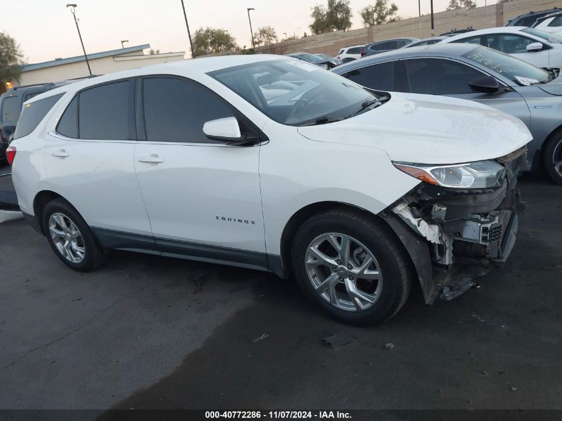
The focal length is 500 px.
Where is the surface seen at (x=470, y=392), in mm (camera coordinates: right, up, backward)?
(1036, -997, -2730)

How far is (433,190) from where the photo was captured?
2.99 meters

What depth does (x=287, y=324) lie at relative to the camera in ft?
12.0

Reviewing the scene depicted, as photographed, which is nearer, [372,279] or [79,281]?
[372,279]

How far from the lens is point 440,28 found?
142 feet

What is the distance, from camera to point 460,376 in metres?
2.87

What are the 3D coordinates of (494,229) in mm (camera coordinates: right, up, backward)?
(1342, -117, -3140)

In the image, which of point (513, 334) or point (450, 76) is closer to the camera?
point (513, 334)

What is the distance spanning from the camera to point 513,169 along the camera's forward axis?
3.54m

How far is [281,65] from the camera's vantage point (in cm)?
444

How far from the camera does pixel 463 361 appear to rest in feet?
9.81

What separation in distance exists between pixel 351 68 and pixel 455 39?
3379 mm

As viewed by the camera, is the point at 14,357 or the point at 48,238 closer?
the point at 14,357

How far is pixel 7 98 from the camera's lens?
38.0 feet

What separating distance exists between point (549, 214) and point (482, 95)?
1652 millimetres

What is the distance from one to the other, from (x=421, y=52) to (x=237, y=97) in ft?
11.2

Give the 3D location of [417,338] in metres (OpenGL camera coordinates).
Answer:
(0.90, -0.84, -3.28)

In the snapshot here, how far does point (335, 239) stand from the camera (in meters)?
3.31

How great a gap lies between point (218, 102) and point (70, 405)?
2.30 metres

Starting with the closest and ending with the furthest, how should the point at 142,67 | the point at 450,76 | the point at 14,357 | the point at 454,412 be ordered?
1. the point at 454,412
2. the point at 14,357
3. the point at 142,67
4. the point at 450,76

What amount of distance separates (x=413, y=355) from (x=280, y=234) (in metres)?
1.20

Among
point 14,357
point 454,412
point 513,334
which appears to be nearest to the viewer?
point 454,412

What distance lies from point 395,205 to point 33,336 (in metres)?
3.09
